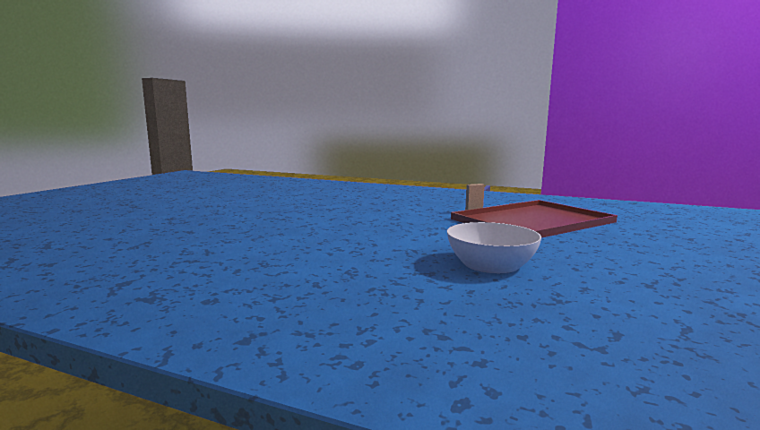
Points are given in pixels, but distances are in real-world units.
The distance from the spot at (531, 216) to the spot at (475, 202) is 104 mm.
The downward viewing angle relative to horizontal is 13 deg.
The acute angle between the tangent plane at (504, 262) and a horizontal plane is 59 deg.
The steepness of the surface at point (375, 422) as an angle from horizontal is 0 deg.
